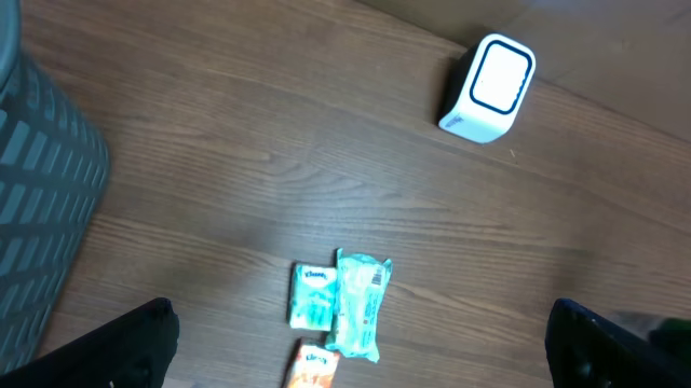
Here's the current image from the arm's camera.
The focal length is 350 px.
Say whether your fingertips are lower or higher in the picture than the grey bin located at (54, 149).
In the picture, the fingertips appear lower than the grey bin located at (54, 149).

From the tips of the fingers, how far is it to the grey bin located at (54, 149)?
Around 27.9 cm, I'd say.

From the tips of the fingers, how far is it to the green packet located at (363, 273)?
Around 35.5 cm, I'd say.

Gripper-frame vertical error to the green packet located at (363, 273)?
Move the gripper 21.2 cm down.

